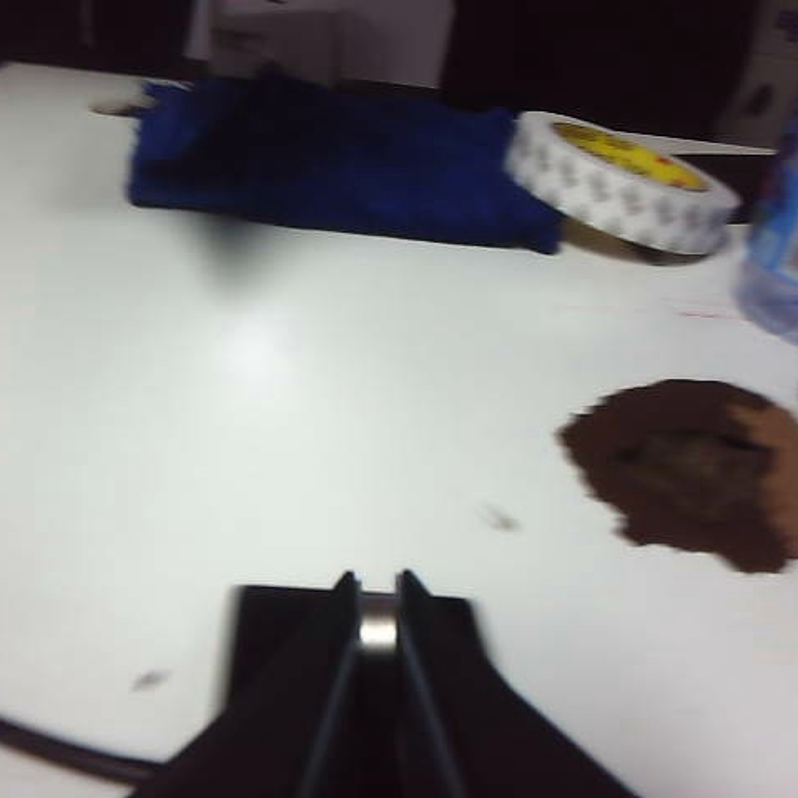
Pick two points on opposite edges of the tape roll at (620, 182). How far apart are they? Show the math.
Actual span ≈ 11.0 cm
Opposite edges: (510, 141), (725, 229)
Span in the image = √((725 - 510)² + (229 - 141)²) = 232 px
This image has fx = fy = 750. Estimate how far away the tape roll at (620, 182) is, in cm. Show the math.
Distance from the camera = focal length · actual span / span in the image = 750 · 11.0 / 232 = 35.6 cm
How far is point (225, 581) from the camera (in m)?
0.176
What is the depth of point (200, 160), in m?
0.360
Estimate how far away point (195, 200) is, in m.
0.339
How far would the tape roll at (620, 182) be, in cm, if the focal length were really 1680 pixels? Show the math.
Distance from the camera = focal length · actual span / span in the image = 1680 · 11.0 / 232 = 79.7 cm
